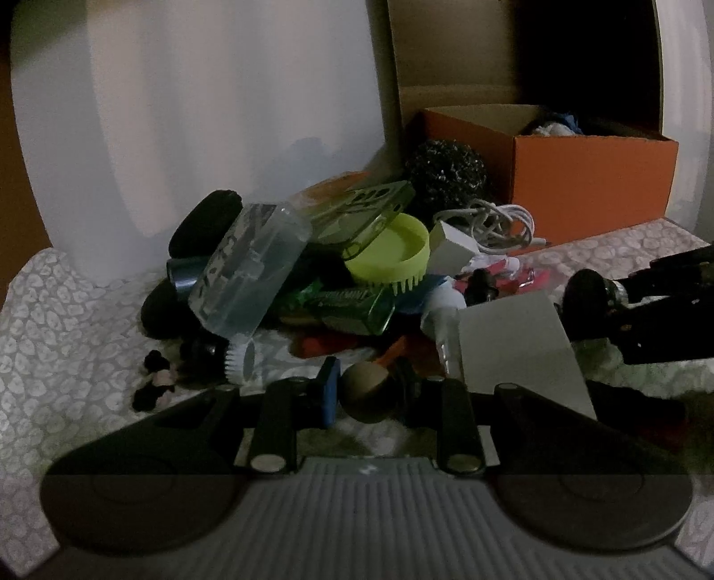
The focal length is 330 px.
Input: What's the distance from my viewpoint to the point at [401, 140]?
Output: About 0.385 m
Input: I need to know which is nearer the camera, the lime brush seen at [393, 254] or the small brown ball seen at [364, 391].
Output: The small brown ball
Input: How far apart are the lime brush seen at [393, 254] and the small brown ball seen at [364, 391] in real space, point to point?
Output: About 0.095 m
